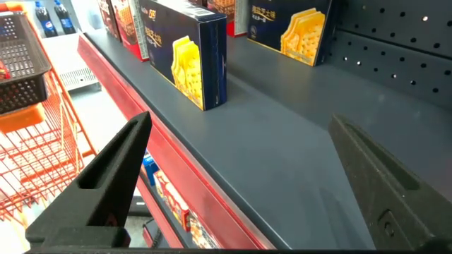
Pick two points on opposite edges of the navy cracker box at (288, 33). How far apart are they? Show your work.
True size: about 16.2 cm
Edges: (248, 33), (332, 33)
Size in pixels = 332 - 248 = 84 px
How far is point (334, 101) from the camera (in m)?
0.314
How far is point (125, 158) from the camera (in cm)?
8.9
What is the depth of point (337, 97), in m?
0.323
